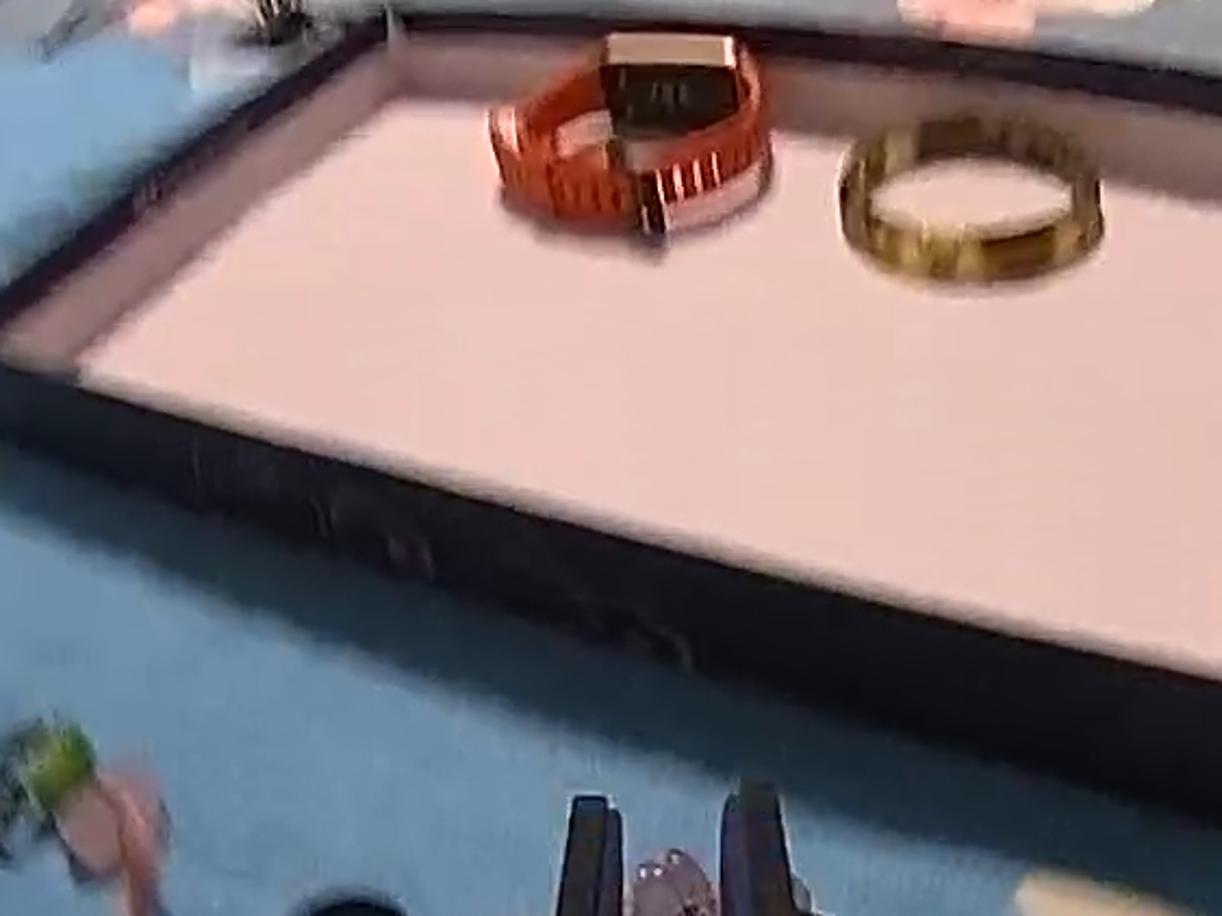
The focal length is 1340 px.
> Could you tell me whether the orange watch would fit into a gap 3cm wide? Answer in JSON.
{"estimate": false}
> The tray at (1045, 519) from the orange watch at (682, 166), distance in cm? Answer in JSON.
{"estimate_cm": 13.3}
